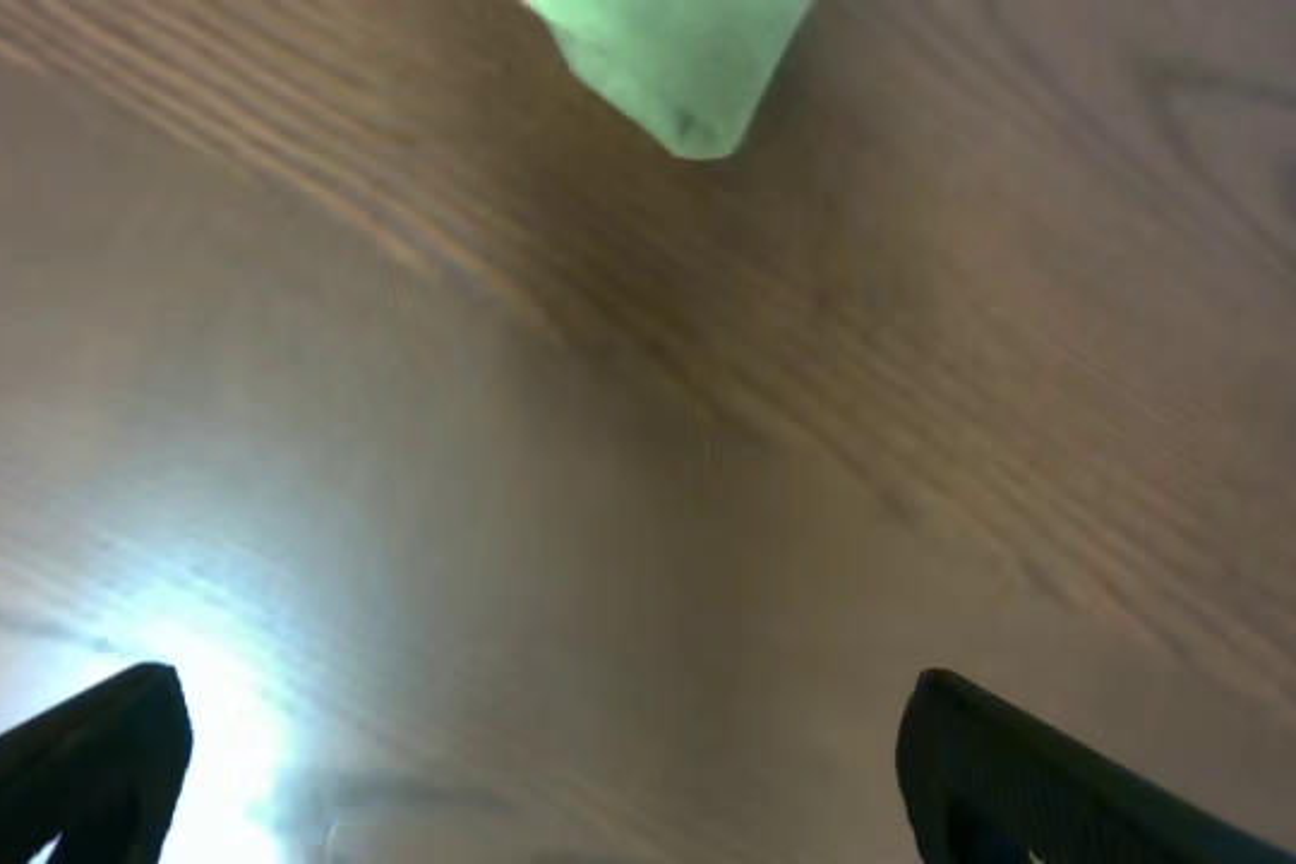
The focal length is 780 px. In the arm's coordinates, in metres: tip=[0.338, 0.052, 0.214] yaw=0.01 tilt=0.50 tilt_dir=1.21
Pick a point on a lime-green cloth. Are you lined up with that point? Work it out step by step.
Lime-green cloth: at (678, 58)
Spot straight below the gripper: (424, 521)
Offset right in the picture ≈ 0.104 m
Offset up in the picture ≈ 0.197 m
Picture right, in the arm's axes = (cos(yaw), sin(yaw)) = (cos(0.01), sin(0.01)) = (1.000, 0.010)
Picture up, in the arm's axes = (-sin(yaw), cos(yaw)) = (-0.010, 1.000)
Move = offset right * picture right + offset up * picture up = 0.104 * (1.000, 0.010) + 0.197 * (-0.010, 1.000) = (0.102, 0.198) m
Goal = tip + move = (0.338, 0.052) + (0.102, 0.198) = (0.440, 0.250) m
Distance to move = sqrt(0.102^2 + 0.198^2) = 0.223 m
Lined up (within 0.02 m)? 0.223 >= 0.02, so no
